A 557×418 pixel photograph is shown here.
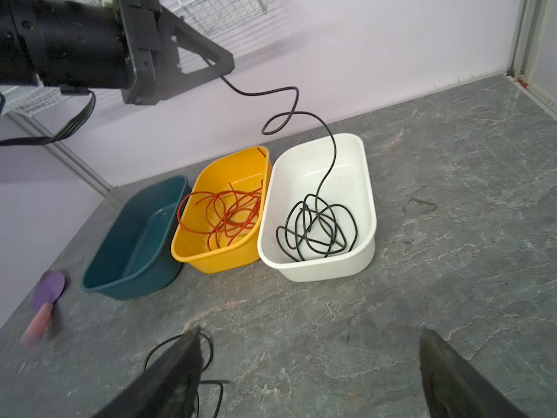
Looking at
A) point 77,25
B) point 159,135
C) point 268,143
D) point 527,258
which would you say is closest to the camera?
point 77,25

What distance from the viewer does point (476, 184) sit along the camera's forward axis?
0.331 m

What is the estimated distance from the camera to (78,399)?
408 mm

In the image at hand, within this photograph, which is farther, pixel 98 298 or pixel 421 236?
pixel 98 298

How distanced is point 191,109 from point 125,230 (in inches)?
12.62

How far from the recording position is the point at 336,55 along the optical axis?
53.2 centimetres

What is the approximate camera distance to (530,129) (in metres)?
0.345

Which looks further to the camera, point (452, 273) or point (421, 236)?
point (421, 236)

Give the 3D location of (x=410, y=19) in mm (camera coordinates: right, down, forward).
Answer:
(265, -356, 459)

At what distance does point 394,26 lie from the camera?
18.62 inches

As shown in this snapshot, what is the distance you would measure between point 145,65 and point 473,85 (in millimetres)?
589

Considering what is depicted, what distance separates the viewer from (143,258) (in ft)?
1.831

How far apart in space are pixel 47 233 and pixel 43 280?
166mm

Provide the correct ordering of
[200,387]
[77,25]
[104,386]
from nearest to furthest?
[77,25], [200,387], [104,386]

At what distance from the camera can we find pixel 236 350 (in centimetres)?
34.1

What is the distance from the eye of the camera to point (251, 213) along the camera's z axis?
490 mm

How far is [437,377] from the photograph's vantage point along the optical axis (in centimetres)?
7.7

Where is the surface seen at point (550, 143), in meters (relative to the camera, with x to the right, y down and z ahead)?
(0.402, -0.091, 0.317)

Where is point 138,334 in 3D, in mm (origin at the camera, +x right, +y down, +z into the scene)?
(-218, 186, 435)

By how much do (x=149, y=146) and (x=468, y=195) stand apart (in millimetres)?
809

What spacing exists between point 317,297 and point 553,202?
12.63 inches

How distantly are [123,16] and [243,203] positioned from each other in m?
0.363

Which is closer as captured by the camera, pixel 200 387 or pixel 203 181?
pixel 200 387
